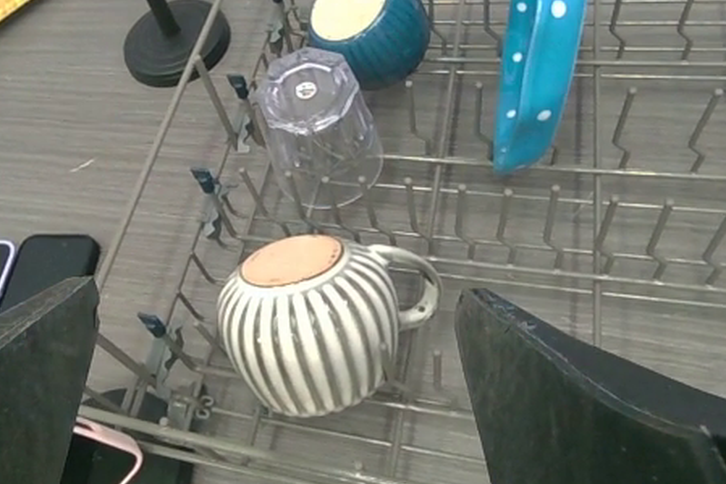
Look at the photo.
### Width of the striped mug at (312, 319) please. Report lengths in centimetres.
9.9cm.

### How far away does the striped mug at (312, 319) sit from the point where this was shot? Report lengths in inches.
12.3in.

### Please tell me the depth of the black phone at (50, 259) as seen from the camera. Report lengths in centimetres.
53.2cm.

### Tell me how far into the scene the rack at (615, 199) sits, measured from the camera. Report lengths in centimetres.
35.6cm.

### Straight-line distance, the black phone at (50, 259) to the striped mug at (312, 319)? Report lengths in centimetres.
30.4cm.

